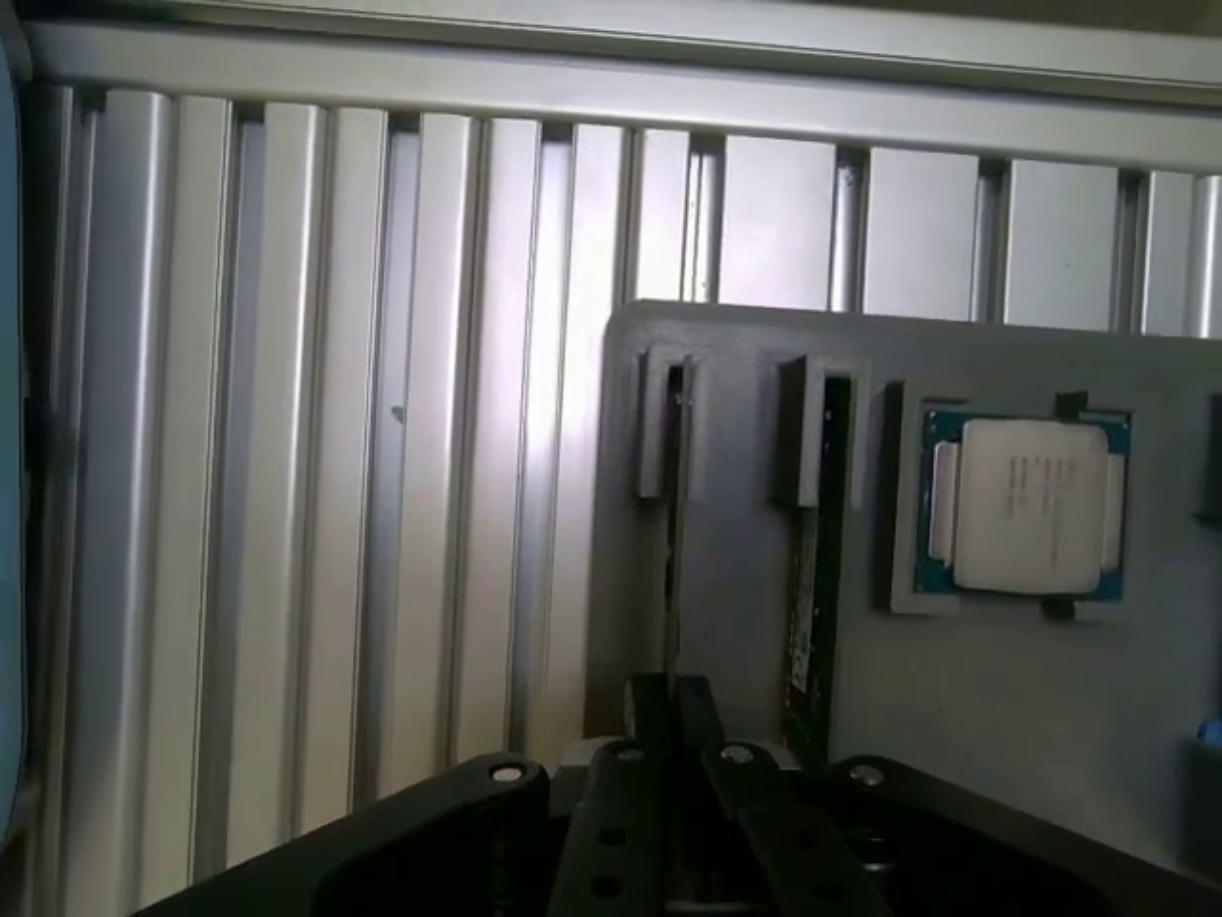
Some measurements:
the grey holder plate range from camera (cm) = 19.3
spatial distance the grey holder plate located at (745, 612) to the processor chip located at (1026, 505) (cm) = 7.3
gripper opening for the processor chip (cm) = 5.1
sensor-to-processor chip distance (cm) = 18.2
